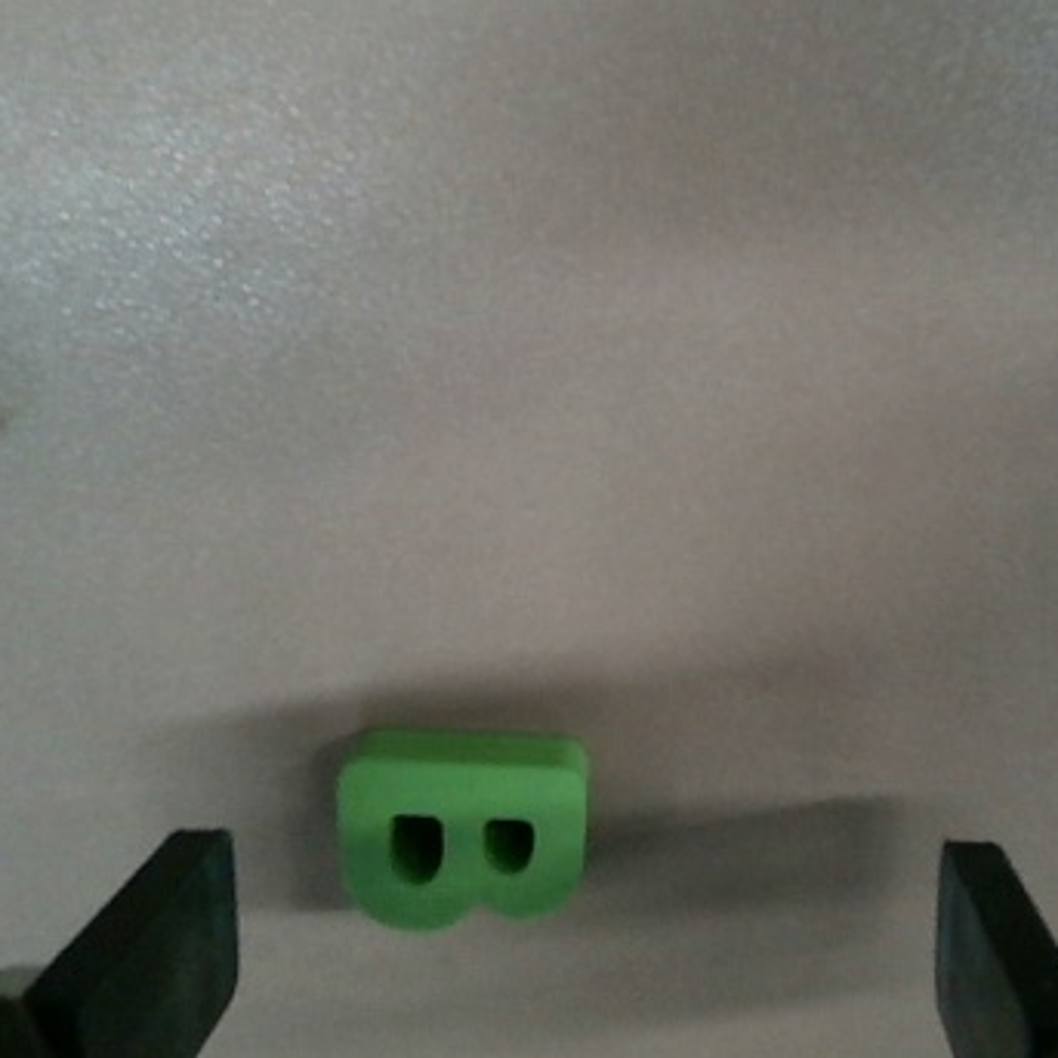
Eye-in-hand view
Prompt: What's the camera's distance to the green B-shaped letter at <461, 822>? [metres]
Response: Estimated at 0.147 m.

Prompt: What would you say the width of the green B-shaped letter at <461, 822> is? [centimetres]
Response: Best guess: 3.1 cm.

